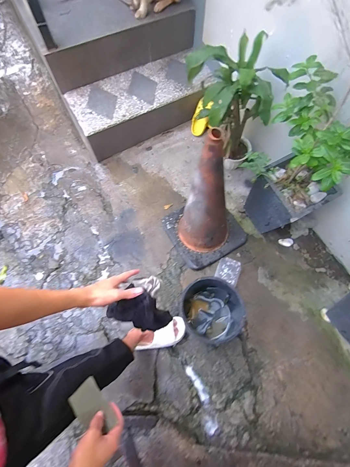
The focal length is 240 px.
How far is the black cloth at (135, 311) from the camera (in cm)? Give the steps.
Edges: (106, 316), (172, 316)
Real size ≈ 17.6 cm
Size in the image = 172 − 106 = 66 px
Depth = focal length × real size / size in the image = 240 × 17.6 / 66 = 64.0 cm
